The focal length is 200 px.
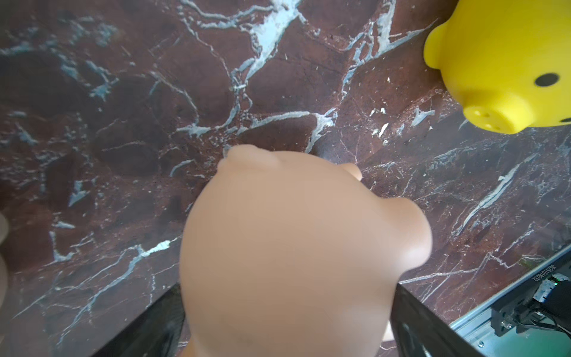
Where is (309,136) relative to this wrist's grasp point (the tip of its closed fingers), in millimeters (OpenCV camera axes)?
(19, -80, 57)

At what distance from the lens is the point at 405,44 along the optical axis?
0.152 meters

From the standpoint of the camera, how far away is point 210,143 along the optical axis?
13.4cm

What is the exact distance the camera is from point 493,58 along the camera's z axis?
111mm

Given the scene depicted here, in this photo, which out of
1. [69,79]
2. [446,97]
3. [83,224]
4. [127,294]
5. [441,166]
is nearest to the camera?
[69,79]

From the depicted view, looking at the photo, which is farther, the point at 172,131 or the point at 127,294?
the point at 127,294

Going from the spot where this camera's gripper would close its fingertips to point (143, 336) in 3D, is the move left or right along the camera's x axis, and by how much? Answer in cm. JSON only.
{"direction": "left", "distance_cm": 4.8}

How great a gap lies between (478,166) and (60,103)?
344 mm

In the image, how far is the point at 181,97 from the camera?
0.122 metres

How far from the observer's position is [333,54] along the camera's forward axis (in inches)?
5.49

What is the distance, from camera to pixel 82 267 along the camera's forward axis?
0.442 ft

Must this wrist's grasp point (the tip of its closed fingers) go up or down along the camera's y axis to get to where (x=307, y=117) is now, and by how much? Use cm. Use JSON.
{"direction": "up", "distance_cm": 9.2}

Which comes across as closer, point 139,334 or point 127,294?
point 139,334

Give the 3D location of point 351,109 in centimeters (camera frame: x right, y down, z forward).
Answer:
(5.2, -4.9, 15.5)

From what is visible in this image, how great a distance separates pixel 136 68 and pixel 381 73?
0.163m

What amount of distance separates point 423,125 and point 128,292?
0.271 metres

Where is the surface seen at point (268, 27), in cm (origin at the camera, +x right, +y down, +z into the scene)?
(-1.0, -8.7, 12.4)

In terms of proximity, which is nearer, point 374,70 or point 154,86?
point 154,86

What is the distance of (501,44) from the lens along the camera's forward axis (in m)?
0.106

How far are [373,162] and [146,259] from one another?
193 millimetres

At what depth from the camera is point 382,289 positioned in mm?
75

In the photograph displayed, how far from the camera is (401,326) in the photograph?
0.269ft

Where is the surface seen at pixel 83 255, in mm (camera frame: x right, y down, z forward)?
(-134, 48, 133)

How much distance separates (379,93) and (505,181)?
209 millimetres

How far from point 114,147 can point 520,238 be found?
47.1cm

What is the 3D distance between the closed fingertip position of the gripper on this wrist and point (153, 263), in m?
0.110

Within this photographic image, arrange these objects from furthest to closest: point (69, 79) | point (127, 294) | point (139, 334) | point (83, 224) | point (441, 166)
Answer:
1. point (441, 166)
2. point (127, 294)
3. point (83, 224)
4. point (69, 79)
5. point (139, 334)
